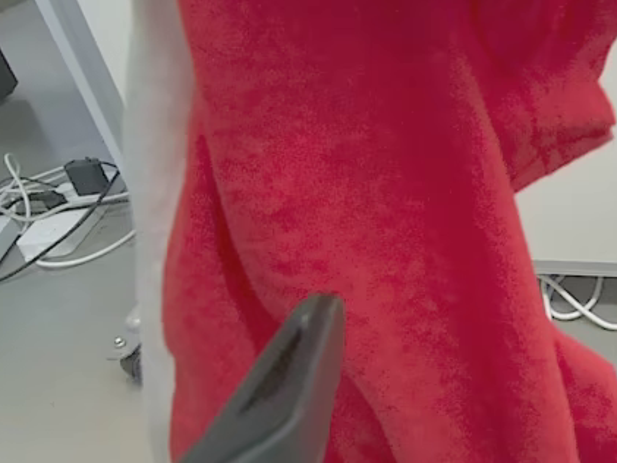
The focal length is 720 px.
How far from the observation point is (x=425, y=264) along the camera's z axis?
13.3 cm

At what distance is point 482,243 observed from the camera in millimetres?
127

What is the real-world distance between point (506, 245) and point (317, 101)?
4.1 cm

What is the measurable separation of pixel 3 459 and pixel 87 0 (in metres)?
0.548

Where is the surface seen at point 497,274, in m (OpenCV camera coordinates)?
(0.034, 0.008, 0.128)

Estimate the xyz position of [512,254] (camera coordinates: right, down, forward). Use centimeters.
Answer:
(3.6, 0.4, 12.6)

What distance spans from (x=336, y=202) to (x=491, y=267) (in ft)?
0.099

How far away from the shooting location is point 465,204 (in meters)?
0.125

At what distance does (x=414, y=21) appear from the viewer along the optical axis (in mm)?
117

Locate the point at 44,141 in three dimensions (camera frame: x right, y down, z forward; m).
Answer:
(-0.603, -0.207, 1.899)

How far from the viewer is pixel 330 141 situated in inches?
4.93

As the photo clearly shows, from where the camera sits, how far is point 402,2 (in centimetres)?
11.6

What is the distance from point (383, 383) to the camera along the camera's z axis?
14.2 cm

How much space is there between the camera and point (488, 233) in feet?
0.412

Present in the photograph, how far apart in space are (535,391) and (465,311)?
0.022 meters

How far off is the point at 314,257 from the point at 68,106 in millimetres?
2077

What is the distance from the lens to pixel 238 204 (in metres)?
0.128
